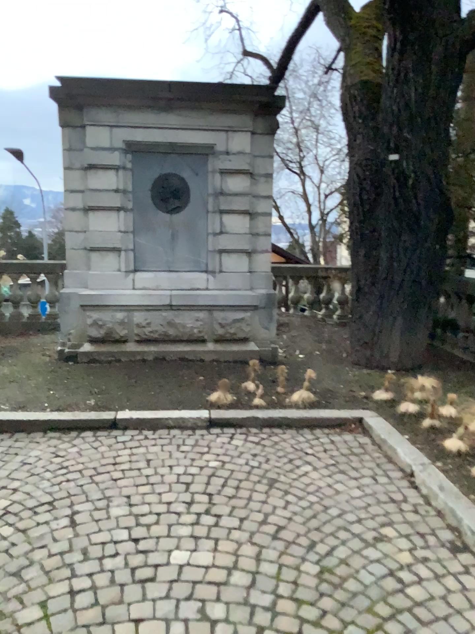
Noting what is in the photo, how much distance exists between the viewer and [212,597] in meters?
2.18

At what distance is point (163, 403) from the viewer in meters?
4.32

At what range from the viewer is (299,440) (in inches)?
151

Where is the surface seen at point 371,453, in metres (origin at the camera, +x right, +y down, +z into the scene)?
(0.94, 1.00, 3.66)

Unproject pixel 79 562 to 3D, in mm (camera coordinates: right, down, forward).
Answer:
(-709, 1136, 2359)

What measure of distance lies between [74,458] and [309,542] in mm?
1674

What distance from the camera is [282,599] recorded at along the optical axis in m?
2.19

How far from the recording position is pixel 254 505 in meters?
2.90

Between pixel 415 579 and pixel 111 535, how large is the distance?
1.44 meters

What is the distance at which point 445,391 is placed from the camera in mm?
4184

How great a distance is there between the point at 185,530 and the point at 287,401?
1.95 metres

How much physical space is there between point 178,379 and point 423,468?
2.34 m

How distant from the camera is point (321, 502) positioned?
9.77 feet

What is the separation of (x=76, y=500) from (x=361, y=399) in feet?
8.12

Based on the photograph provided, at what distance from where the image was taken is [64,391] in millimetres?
4422

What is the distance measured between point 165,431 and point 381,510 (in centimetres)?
169

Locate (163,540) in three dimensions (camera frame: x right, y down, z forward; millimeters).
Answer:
(-356, 1117, 2545)

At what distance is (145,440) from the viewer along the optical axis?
12.3 feet
